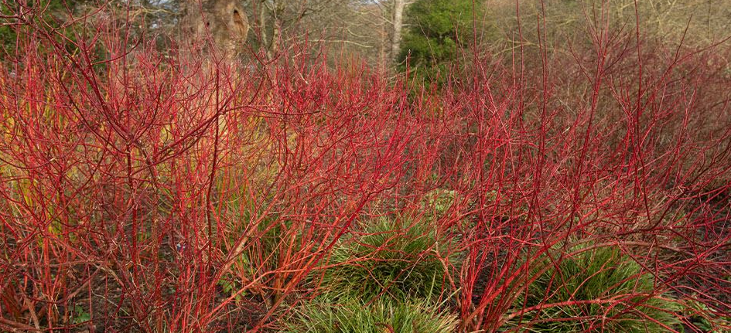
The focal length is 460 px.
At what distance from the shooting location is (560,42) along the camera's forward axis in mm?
9866

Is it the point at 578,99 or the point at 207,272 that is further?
the point at 578,99

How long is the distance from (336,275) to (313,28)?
1108 centimetres

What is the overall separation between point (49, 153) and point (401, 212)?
2.60 metres

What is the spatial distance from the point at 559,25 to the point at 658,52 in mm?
5108

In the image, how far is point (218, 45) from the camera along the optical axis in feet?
20.4

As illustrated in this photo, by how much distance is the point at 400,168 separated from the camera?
3.31 metres

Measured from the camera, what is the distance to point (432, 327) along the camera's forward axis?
2.42 meters

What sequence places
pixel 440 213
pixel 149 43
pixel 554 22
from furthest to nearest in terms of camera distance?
pixel 554 22 > pixel 440 213 > pixel 149 43

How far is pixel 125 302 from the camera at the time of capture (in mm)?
3071

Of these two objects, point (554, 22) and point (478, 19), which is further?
point (554, 22)

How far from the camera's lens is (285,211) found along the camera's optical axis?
8.03 feet

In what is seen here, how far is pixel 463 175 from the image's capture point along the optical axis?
3.12m

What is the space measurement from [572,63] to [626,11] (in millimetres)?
5950

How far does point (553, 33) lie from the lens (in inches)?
450

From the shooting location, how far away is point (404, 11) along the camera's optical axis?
54.1ft

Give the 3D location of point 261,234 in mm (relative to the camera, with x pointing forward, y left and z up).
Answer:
(2135, 476, -313)

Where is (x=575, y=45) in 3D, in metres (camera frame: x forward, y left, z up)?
(8.26, -3.73, 2.16)

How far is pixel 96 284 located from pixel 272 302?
4.29 feet

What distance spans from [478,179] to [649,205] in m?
2.06

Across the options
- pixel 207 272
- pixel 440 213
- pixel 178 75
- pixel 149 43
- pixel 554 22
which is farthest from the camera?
pixel 554 22

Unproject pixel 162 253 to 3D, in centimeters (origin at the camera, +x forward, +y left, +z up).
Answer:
(376, 164, -71)

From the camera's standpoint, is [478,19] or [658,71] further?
[478,19]
